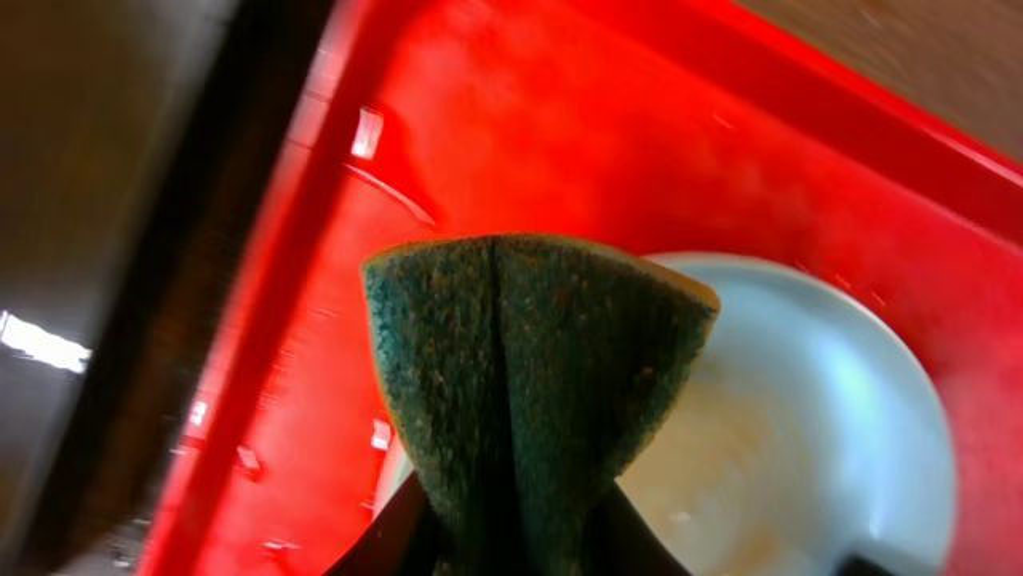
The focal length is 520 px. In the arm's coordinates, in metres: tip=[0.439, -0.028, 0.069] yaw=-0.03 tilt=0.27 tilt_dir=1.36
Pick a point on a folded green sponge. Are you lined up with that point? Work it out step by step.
Folded green sponge: pixel (534, 368)
Going straight down, the gripper lands at: (499, 346)
Error right in the image ≈ 0.002 m
Error up in the image ≈ 0.029 m (as if seen from straight overhead; perspective puts the point's pixel below the landing spot)
Image right, in the arm's axes = (cos(yaw), sin(yaw)) = (cos(-0.03), sin(-0.03)) = (1.000, -0.030)
Image up, in the arm's axes = (-sin(yaw), cos(yaw)) = (0.030, 1.000)
Move = error right * image right + error up * image up = 0.002 * (1.000, -0.030) + 0.029 * (0.030, 1.000) = (0.003, 0.029) m
Goal = tip + move = (0.439, -0.028) + (0.003, 0.029) = (0.442, 0.001) m
Distance to move = sqrt(0.003^2 + 0.029^2) = 0.029 m
Lined up (within 0.02 m)? 0.029 >= 0.02, so no
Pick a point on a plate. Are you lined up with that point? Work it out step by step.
Plate: pixel (800, 432)
Going straight down, the gripper lands at: (499, 346)
Error right in the image ≈ 0.106 m
Error up in the image ≈ -0.032 m
Image right, in the arm's axes = (cos(yaw), sin(yaw)) = (cos(-0.03), sin(-0.03)) = (1.000, -0.030)
Image up, in the arm's axes = (-sin(yaw), cos(yaw)) = (0.030, 1.000)
Move = error right * image right + error up * image up = 0.106 * (1.000, -0.030) + (-0.032) * (0.030, 1.000) = (0.105, -0.035) m
Goal = tip + move = (0.439, -0.028) + (0.105, -0.035) = (0.544, -0.063) m
Distance to move = sqrt(0.105^2 + (-0.035)^2) = 0.111 m
Lined up (within 0.02 m)? 0.111 >= 0.02, so no
